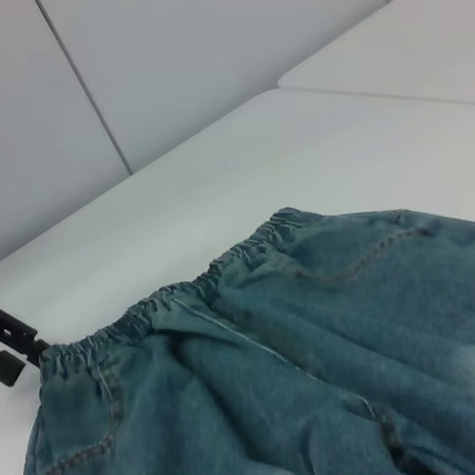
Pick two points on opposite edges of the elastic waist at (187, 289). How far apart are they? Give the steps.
Actual size ≈ 24.0 cm
Edge pixels: (43, 376), (315, 214)
Size in pixels = √((315 - 43)² + (376 - 214)²) = 317 px
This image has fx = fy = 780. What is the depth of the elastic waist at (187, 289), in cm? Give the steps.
Depth = focal length · actual size / size in pixels = 780 · 24.0 / 317 = 59.1 cm
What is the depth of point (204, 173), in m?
0.805
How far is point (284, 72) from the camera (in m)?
0.921
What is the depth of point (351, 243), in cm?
54.6
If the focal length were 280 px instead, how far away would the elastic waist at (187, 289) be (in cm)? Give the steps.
Depth = focal length · actual size / size in pixels = 280 · 24.0 / 317 = 21.2 cm
